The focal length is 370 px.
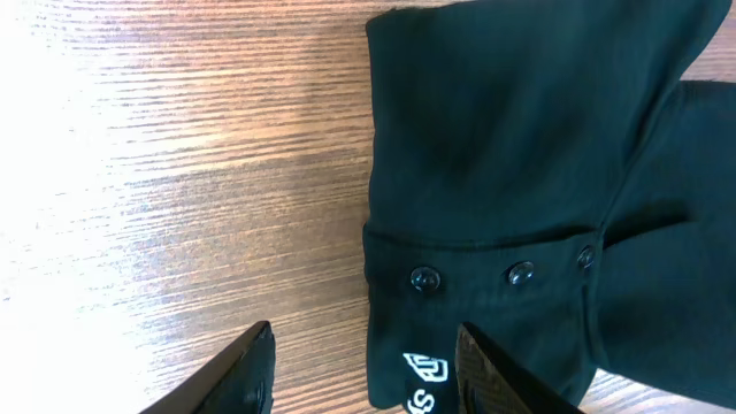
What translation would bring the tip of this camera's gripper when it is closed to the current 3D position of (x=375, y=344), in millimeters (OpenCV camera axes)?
(4, 32, 83)

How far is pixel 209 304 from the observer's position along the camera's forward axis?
177mm

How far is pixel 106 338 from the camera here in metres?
0.166

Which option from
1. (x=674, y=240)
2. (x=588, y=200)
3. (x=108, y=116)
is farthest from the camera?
(x=674, y=240)

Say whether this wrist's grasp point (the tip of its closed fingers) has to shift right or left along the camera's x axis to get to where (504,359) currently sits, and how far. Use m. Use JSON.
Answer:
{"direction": "right", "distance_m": 0.027}

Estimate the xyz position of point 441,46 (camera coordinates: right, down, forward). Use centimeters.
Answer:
(2.9, -6.4, 14.8)

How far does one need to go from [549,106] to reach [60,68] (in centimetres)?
19.2

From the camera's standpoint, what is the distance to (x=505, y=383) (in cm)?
6.3

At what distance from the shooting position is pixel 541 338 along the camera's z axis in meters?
0.176

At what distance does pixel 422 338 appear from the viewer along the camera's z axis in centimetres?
16.8

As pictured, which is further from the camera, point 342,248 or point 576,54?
point 342,248

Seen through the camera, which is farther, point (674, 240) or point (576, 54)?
point (674, 240)

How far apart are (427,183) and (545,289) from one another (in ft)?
0.241

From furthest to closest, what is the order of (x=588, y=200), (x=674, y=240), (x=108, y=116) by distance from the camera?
1. (x=674, y=240)
2. (x=588, y=200)
3. (x=108, y=116)

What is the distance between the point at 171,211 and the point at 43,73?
0.066 m

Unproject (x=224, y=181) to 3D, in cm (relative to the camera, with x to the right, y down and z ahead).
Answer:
(-6.4, -1.2, 16.5)

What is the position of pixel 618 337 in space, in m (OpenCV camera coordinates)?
(0.131, 0.068, 0.194)

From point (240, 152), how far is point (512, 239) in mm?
123

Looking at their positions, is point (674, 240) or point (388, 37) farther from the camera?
point (674, 240)

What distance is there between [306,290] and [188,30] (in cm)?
12.7

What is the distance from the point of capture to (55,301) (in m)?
0.156

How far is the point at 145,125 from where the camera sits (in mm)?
150

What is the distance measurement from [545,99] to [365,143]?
81 mm

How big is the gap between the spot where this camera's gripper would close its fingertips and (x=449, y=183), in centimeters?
8.0

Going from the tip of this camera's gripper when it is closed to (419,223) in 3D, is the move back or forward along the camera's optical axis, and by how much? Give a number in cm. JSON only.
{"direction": "forward", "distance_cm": 6.0}

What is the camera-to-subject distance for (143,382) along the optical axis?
17.7cm

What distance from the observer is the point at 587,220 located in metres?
0.168
